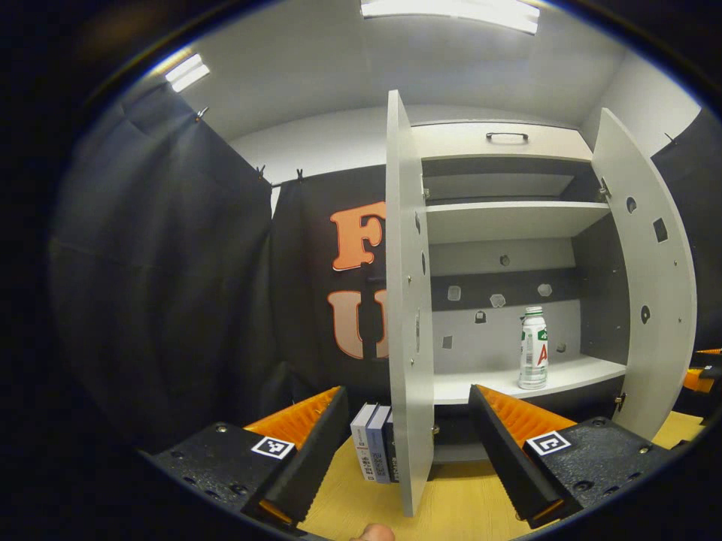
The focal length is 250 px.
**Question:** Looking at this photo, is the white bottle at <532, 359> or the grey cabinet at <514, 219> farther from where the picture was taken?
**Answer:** The grey cabinet

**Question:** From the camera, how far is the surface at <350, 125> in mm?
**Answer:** 1674 mm

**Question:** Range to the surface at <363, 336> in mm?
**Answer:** 863 mm

